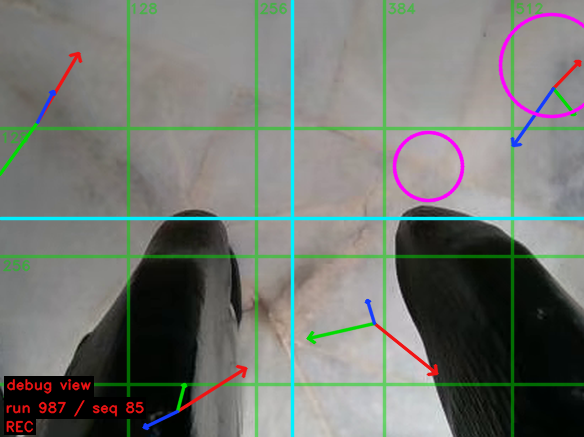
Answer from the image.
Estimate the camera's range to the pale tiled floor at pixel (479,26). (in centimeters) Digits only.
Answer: 67.4
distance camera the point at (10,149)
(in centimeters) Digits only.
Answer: 63.6
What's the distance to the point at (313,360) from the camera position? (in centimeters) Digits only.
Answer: 65.5
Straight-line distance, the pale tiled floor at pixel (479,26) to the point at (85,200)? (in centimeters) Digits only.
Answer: 50.0
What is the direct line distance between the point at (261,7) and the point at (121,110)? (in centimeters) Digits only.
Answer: 20.3
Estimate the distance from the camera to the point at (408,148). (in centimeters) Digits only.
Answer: 66.5
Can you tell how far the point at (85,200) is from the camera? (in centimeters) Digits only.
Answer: 64.1
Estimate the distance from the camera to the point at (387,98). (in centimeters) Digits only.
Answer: 66.4
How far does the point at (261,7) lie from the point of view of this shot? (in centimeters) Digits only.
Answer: 65.5
